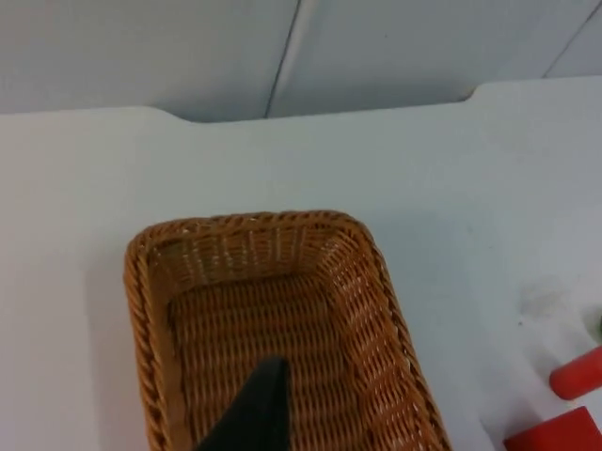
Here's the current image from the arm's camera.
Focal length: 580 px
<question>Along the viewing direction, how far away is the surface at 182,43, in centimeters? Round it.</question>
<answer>In this image, the depth of the surface at 182,43 is roughly 52 centimeters.</answer>
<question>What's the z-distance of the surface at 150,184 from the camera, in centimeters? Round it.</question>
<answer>From where the picture was taken, the surface at 150,184 is about 51 centimeters away.</answer>
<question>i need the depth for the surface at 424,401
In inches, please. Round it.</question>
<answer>The surface at 424,401 is at a depth of 15 inches.</answer>
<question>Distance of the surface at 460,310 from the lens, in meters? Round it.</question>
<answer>From where the picture was taken, the surface at 460,310 is about 0.52 meters away.</answer>
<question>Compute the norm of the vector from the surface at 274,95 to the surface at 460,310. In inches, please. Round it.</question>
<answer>The distance from the surface at 274,95 to the surface at 460,310 is 12 inches.</answer>
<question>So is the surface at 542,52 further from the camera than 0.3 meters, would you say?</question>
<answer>Yes.</answer>
